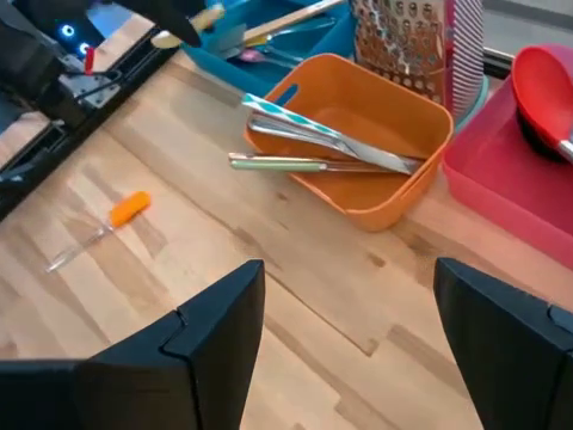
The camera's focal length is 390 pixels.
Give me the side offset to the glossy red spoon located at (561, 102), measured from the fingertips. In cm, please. Roughly 22.7 centimetres right for the glossy red spoon located at (561, 102).
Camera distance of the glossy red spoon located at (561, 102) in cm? I'd estimate 38.2 centimetres.
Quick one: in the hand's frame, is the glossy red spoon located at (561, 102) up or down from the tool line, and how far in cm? Target offset 2.4 centimetres up.
